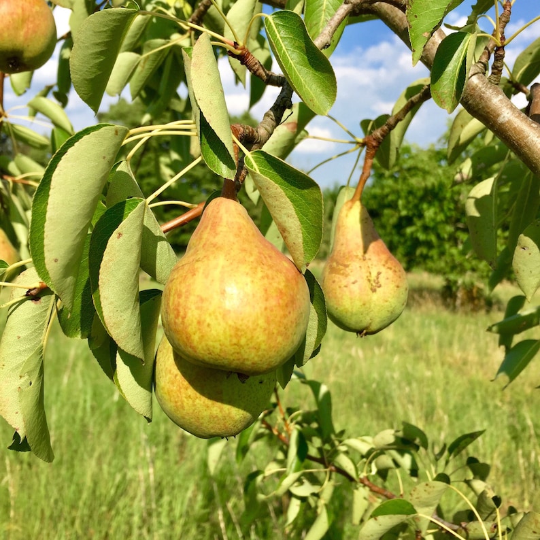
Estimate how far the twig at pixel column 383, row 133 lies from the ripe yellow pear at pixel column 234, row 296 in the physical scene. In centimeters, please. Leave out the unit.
25.5
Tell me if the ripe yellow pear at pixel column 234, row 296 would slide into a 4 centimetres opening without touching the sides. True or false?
False
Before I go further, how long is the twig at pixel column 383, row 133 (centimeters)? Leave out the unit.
9.9
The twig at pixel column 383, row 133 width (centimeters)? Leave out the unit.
0.9
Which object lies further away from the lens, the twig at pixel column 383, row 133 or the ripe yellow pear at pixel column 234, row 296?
twig
